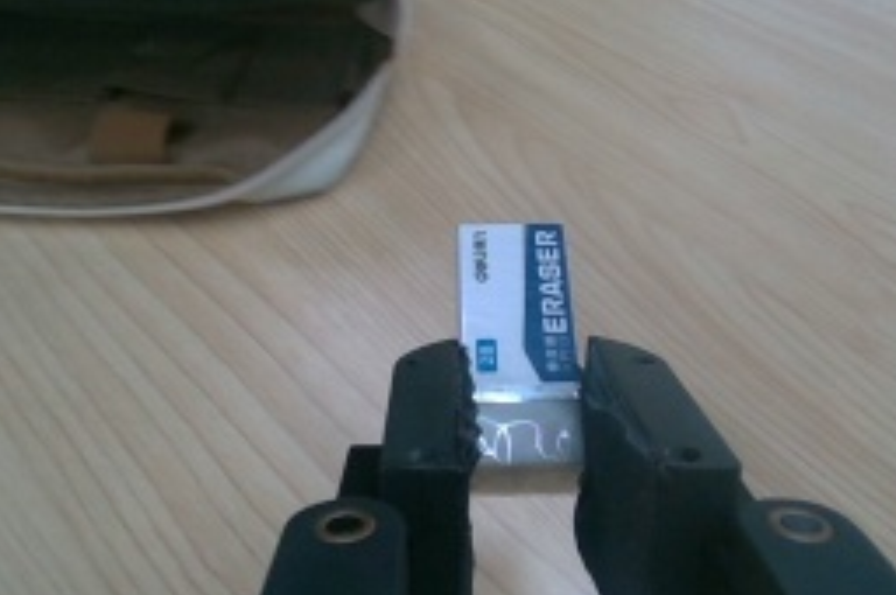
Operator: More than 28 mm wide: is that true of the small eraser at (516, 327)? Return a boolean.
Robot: False
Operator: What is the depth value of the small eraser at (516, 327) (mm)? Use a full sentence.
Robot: The depth of the small eraser at (516, 327) is 98 mm.
